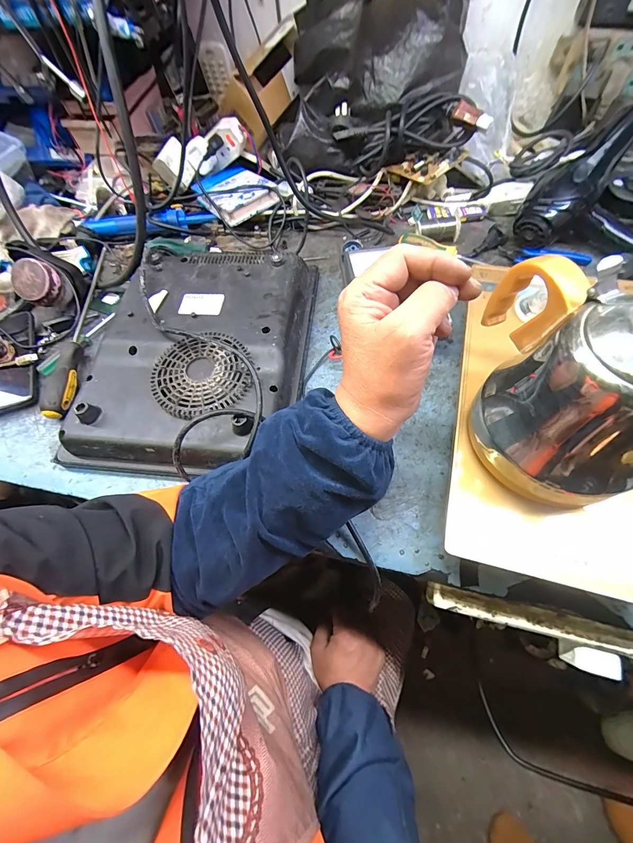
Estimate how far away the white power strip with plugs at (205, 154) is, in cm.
56.4
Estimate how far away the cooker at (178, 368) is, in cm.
42.8
